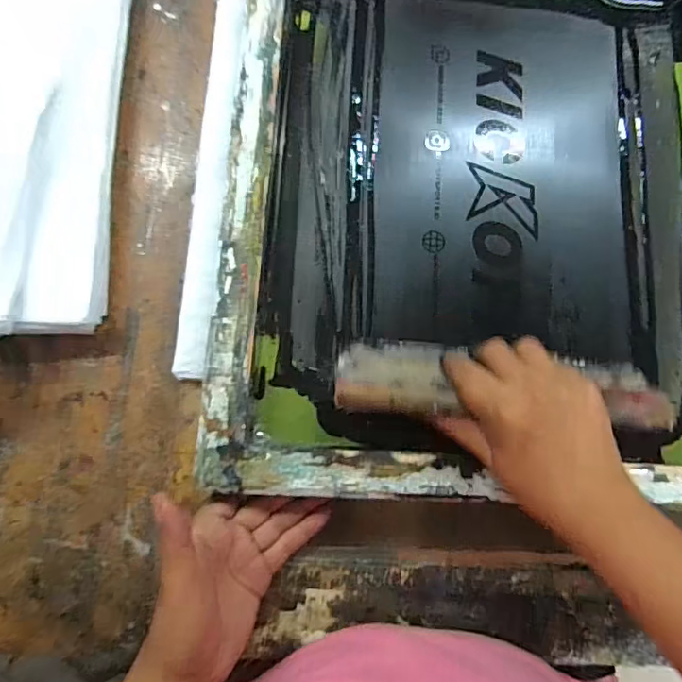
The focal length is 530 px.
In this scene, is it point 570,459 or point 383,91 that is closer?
point 570,459

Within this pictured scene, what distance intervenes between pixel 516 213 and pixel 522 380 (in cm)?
18.8

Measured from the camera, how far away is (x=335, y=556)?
431mm

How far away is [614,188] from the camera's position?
1.510 ft

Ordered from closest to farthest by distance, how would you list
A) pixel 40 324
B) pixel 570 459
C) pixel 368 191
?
pixel 570 459 → pixel 40 324 → pixel 368 191

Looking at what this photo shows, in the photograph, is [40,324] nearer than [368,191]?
Yes

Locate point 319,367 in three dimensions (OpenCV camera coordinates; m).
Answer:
(-0.015, 0.020, 0.441)

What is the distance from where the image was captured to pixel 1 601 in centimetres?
42.4

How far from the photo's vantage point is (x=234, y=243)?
0.41 meters

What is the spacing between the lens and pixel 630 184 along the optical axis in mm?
462

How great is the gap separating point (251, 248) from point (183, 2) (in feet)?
0.89

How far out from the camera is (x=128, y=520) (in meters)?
0.43

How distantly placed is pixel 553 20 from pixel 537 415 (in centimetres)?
40.1

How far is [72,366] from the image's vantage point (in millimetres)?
449

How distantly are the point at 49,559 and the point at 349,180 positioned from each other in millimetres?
380

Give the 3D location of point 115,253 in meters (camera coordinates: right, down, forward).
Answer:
(-0.186, -0.075, 0.457)

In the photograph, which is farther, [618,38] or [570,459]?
[618,38]

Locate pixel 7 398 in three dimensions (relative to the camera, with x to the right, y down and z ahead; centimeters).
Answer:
(-26.1, 4.3, 44.5)

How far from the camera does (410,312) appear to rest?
0.45 meters

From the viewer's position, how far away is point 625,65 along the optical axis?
1.570 feet

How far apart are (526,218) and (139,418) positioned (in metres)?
0.37

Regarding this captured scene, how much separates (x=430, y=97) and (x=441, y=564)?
0.41 metres

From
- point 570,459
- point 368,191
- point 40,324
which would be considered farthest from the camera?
point 368,191
